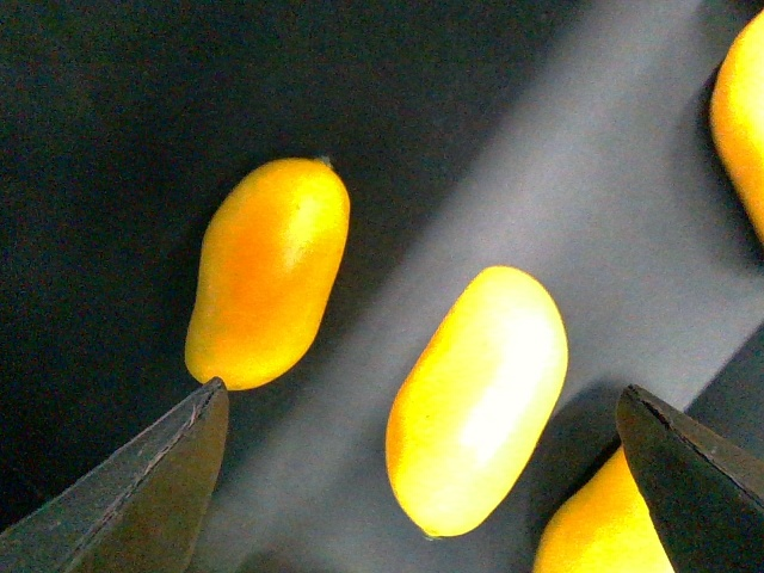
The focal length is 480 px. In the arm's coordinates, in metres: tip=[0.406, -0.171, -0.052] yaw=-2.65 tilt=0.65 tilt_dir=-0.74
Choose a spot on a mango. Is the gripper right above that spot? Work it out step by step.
Mango: pixel (476, 400)
Where the gripper would land: (458, 367)
Gap right in the picture: about 0.008 m
Gap up in the picture: about -0.012 m
Picture right, in the arm's axes = (cos(yaw), sin(yaw)) = (cos(-2.65), sin(-2.65)) = (-0.882, -0.472)
Picture up, in the arm's axes = (-sin(yaw), cos(yaw)) = (0.472, -0.882)
Move = gap right * picture right + gap up * picture up = 0.008 * (-0.882, -0.472) + (-0.012) * (0.472, -0.882) = (-0.013, 0.007) m
Target = tip + move = (0.406, -0.171) + (-0.013, 0.007) = (0.393, -0.164) m
Length of the move = sqrt((-0.013)^2 + 0.007^2) = 0.015 m
Lined up (within 0.02 m)? 0.015 < 0.02, so yes
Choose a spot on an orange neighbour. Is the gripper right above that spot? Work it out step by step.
Orange neighbour: pixel (270, 275)
Where the gripper would land: (458, 367)
Gap right in the picture: about -0.079 m
Gap up in the picture: about 0.037 m
Picture right, in the arm's axes = (cos(yaw), sin(yaw)) = (cos(-2.65), sin(-2.65)) = (-0.882, -0.472)
Picture up, in the arm's axes = (-sin(yaw), cos(yaw)) = (0.472, -0.882)
Move = gap right * picture right + gap up * picture up = -0.079 * (-0.882, -0.472) + 0.037 * (0.472, -0.882) = (0.087, 0.005) m
Target = tip + move = (0.406, -0.171) + (0.087, 0.005) = (0.493, -0.166) m
Length of the move = sqrt(0.087^2 + 0.005^2) = 0.087 m
Lined up (within 0.02 m)? 0.087 >= 0.02, so no
